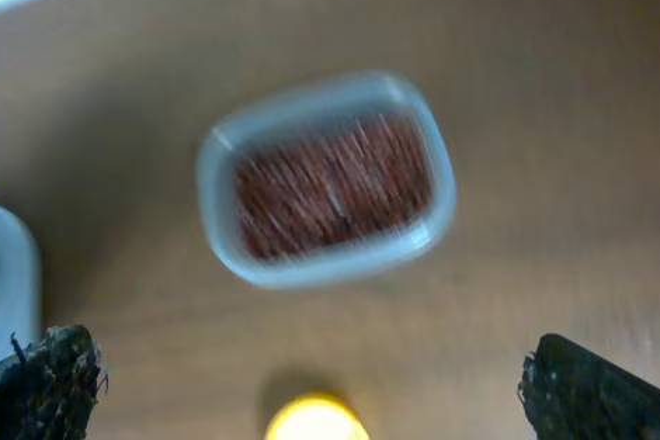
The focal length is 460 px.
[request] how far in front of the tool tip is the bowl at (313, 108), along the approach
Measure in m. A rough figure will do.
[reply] 0.24 meters
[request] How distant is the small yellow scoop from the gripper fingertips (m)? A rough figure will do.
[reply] 0.25 meters
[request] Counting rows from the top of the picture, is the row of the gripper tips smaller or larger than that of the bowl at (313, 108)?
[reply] larger
